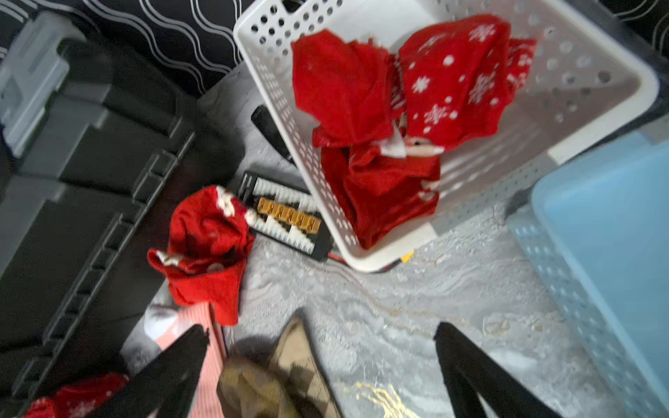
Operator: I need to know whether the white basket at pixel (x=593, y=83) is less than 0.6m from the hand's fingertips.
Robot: Yep
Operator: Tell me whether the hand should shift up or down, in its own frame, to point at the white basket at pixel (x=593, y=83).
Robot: up
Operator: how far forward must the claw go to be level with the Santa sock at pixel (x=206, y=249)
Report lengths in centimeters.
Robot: 17.0
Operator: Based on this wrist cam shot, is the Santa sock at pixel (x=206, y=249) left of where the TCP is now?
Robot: Yep
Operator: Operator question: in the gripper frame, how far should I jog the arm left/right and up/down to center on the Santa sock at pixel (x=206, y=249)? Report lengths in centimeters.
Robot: left 14.7, down 8.5
